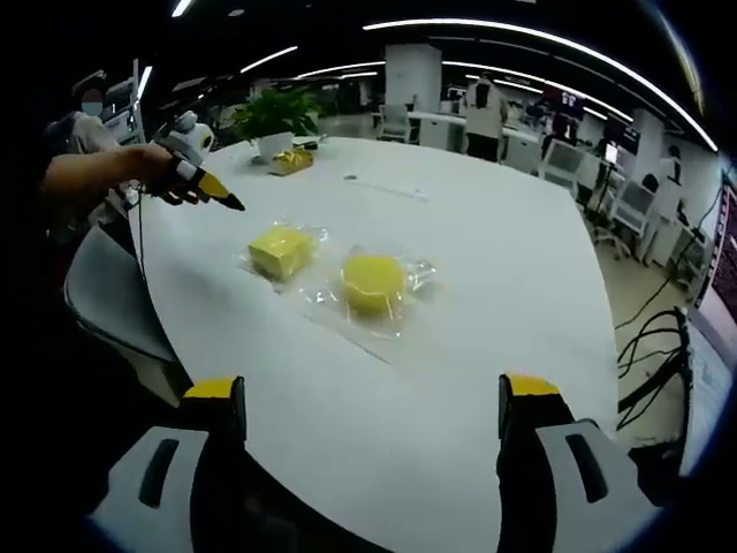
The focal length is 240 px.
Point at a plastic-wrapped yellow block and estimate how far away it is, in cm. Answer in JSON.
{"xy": [280, 252], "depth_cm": 33.3}
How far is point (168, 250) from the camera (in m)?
0.434
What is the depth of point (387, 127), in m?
3.023
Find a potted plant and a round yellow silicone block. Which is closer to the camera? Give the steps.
Potted plant: at (282, 114), depth ≈ 73.8 cm
Round yellow silicone block: at (372, 279), depth ≈ 29.1 cm
Depths: 29.1 < 73.8
Closer: round yellow silicone block
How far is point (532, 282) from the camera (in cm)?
33.4
